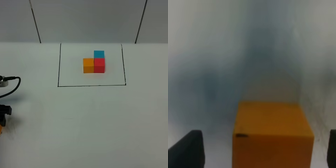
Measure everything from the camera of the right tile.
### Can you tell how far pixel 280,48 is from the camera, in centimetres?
15.5 centimetres

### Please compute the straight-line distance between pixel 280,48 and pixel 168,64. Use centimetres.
8.4 centimetres

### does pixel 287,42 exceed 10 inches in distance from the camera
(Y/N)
N

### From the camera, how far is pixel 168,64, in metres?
0.165 metres

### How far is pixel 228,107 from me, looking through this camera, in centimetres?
17.3 centimetres

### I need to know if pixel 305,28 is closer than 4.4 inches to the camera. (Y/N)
N

